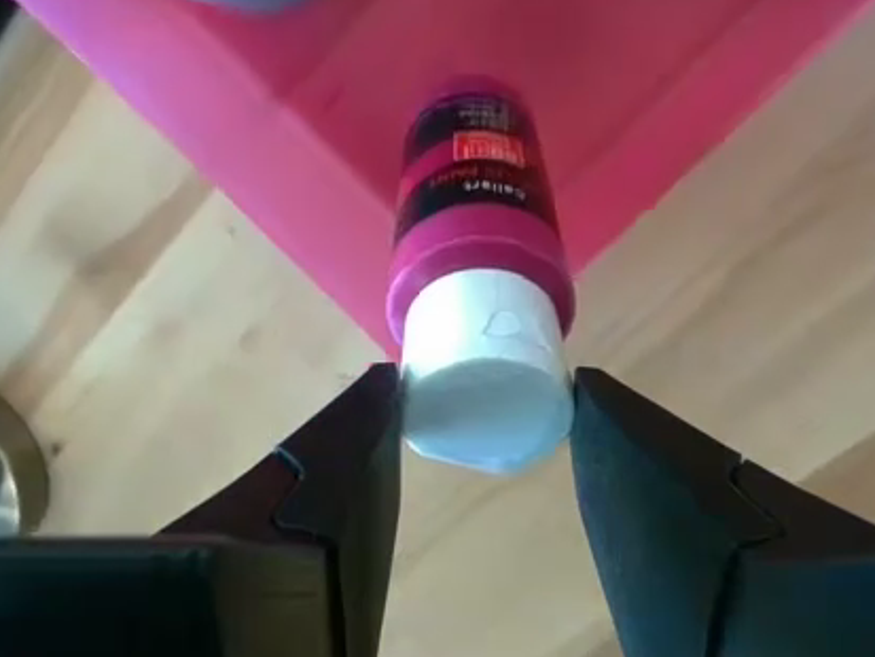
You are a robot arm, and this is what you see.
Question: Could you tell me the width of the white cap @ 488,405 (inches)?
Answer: 0.9 inches

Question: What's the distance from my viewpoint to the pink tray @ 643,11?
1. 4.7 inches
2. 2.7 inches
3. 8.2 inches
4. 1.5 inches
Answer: 3. 8.2 inches

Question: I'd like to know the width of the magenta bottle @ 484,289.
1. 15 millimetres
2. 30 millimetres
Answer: 2. 30 millimetres

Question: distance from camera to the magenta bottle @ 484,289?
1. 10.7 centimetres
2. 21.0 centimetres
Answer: 1. 10.7 centimetres

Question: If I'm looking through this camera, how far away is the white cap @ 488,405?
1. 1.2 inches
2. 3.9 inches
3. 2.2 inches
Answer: 2. 3.9 inches

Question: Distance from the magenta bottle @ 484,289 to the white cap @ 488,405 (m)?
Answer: 0.018 metres

